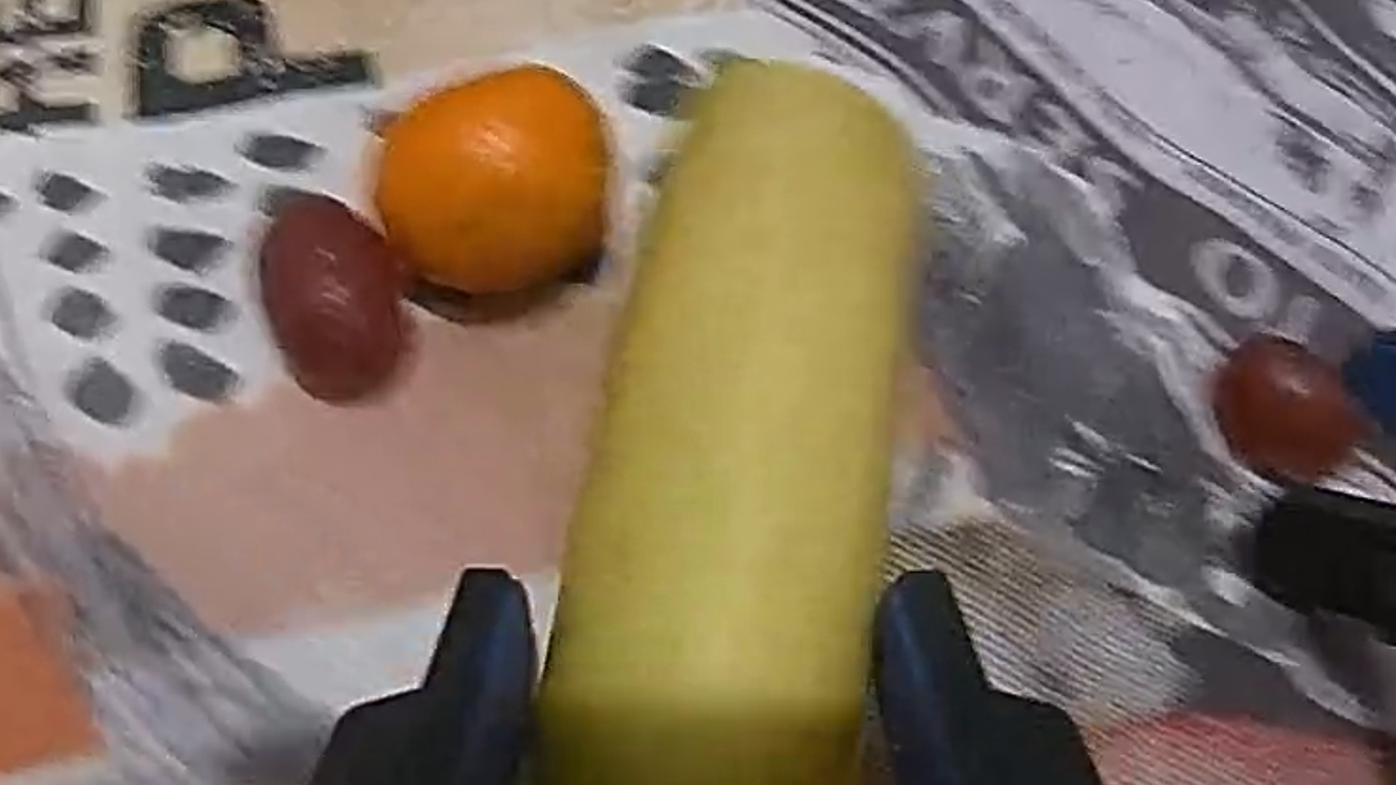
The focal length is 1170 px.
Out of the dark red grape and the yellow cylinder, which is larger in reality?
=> The yellow cylinder
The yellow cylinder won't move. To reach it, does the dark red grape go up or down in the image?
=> Down
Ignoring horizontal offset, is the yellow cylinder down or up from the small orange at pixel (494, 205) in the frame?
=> Down
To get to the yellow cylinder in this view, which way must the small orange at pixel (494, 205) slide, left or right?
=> Right
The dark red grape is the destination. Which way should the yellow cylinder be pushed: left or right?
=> Left
